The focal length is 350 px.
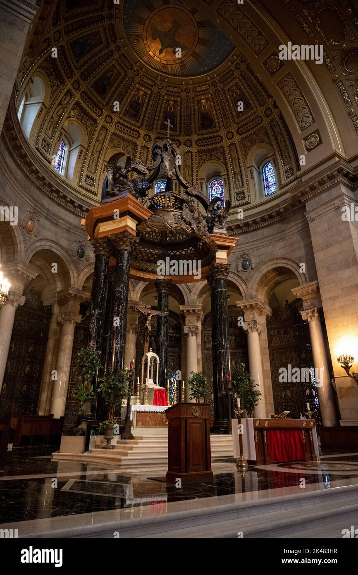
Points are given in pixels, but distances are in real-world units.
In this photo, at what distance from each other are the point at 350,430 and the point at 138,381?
799 cm

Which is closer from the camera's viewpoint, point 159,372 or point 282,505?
point 282,505

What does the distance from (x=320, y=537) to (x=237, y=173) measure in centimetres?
2124

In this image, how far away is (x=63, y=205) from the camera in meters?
18.3

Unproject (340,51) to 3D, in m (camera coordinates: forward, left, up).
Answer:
(16.55, -7.56, 11.03)

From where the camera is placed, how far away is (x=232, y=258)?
20.5 metres

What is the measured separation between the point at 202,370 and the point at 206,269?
26.2 feet

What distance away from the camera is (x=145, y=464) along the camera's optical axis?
27.4 feet

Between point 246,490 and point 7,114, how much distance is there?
14426 mm

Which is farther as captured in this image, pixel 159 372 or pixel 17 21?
pixel 159 372

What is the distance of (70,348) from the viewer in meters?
17.5

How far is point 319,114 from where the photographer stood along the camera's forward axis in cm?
1727

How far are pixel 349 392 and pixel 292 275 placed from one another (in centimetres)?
766

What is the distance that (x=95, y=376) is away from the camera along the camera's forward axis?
10859 millimetres

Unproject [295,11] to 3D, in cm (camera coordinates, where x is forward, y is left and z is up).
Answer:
(1631, -539, 1273)

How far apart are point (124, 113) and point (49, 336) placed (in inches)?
556

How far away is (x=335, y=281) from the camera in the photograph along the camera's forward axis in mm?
14898

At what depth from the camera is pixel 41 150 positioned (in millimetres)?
17453

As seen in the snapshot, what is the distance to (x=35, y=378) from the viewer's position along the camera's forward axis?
18188mm

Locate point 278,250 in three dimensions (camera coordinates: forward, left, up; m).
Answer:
(18.86, -5.29, 1.95)

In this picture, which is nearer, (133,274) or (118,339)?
(118,339)
